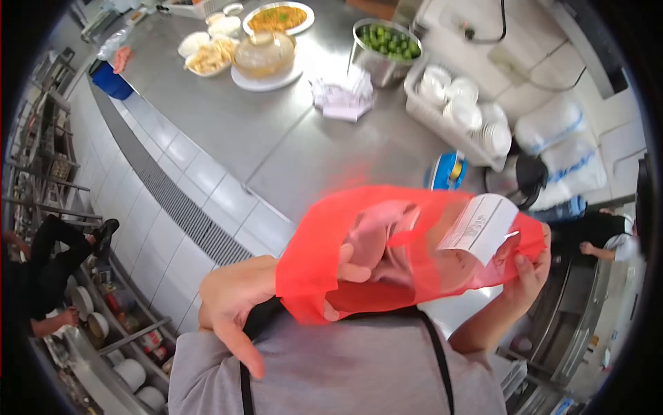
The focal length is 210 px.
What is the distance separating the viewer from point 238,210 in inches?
47.68

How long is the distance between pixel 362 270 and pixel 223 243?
3.981 ft

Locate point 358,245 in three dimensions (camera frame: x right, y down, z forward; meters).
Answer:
(0.046, 0.057, 0.314)

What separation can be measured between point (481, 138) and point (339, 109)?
0.33 metres

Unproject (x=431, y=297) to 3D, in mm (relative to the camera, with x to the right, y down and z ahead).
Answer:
(119, 103, 205)

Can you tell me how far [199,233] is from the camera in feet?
3.83

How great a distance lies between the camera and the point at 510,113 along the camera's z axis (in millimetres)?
378

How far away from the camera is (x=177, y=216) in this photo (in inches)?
45.43

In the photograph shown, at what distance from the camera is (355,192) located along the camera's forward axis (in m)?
0.30

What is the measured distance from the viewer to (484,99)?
1.340 ft

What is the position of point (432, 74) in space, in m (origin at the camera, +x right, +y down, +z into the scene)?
(0.264, -0.330, 0.409)

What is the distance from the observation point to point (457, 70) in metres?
0.40

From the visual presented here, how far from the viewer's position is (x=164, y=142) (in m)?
1.17

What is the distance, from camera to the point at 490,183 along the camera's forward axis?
1.422ft

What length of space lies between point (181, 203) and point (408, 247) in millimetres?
1407
